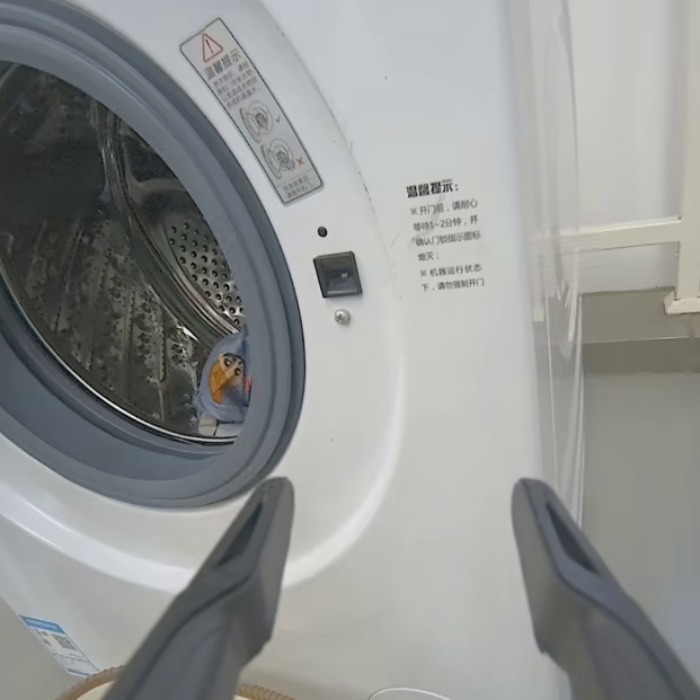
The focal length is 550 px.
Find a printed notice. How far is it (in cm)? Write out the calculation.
Position in the image: (443, 204)
Edge pixels: (441, 179), (451, 293)
Span in the image = √((451 − 441)² + (293 − 179)²) = 114 px
True span ≈ 4.6 cm
Distance from the camera = focal length × true span ÷ span in the image = 550 × 4.6 ÷ 114 = 22.2 cm
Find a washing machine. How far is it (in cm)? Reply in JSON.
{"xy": [117, 260], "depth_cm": 63.3}
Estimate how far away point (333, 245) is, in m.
0.265
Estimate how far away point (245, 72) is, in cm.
23.3
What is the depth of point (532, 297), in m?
0.237
